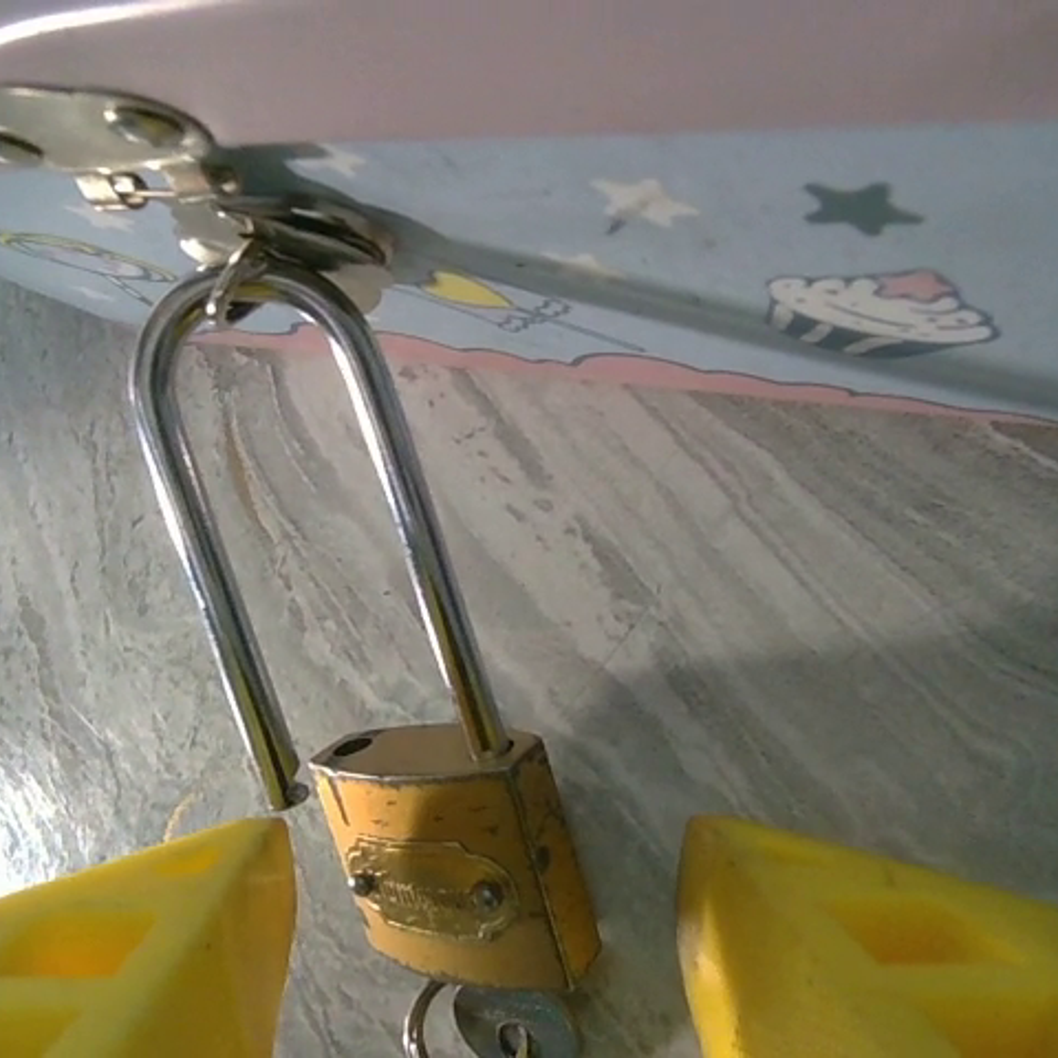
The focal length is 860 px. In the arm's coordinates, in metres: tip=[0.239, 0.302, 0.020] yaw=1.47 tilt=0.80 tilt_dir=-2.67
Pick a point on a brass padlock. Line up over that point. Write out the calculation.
Brass padlock: at (450, 862)
Where the gripper would land: (495, 855)
Offset right in the image ≈ -0.002 m
Offset up in the image ≈ 0.000 m
Image right, in the arm's axes = (cos(yaw), sin(yaw)) = (cos(1.47), sin(1.47)) = (0.101, 0.995)
Image up, in the arm's axes = (-sin(yaw), cos(yaw)) = (-0.995, 0.101)
Move = offset right · image right + offset up · image up = -0.002 · (0.101, 0.995) + 0.000 · (-0.995, 0.101) = (0.000, -0.002) m
Goal = tip + move = (0.239, 0.302) + (0.000, -0.002) = (0.239, 0.300) m
Length of the move = √(0.000² + (-0.002)²) = 0.002 m
Lined up before moving (within 0.02 m)? 0.002 < 0.02, so yes
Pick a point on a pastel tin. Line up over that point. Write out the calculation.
Pastel tin: at (924, 245)
Where the gripper would land: (495, 855)
Offset right in the image ≈ 0.048 m
Offset up in the image ≈ 0.044 m
Image right, in the arm's axes = (cos(yaw), sin(yaw)) = (cos(1.47), sin(1.47)) = (0.101, 0.995)
Image up, in the arm's axes = (-sin(yaw), cos(yaw)) = (-0.995, 0.101)
Move = offset right · image right + offset up · image up = 0.048 · (0.101, 0.995) + 0.044 · (-0.995, 0.101) = (-0.039, 0.052) m
Goal = tip + move = (0.239, 0.302) + (-0.039, 0.052) = (0.200, 0.354) m
Length of the move = √((-0.039)² + 0.052²) = 0.065 m
Lined up before moving (within 0.02 m)? 0.065 ≥ 0.02, so no
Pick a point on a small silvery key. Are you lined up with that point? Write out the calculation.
Small silvery key: at (510, 1028)
Where the gripper would land: (495, 855)
Offset right in the image ≈ -0.006 m
Offset up in the image ≈ -0.023 m
Image right, in the arm's axes = (cos(yaw), sin(yaw)) = (cos(1.47), sin(1.47)) = (0.101, 0.995)
Image up, in the arm's axes = (-sin(yaw), cos(yaw)) = (-0.995, 0.101)
Move = offset right · image right + offset up · image up = -0.006 · (0.101, 0.995) + (-0.023) · (-0.995, 0.101) = (0.022, -0.008) m
Goal = tip + move = (0.239, 0.302) + (0.022, -0.008) = (0.261, 0.294) m
Length of the move = √(0.022² + (-0.008)²) = 0.023 m
Lined up (within 0.02 m)? 0.023 ≥ 0.02, so no
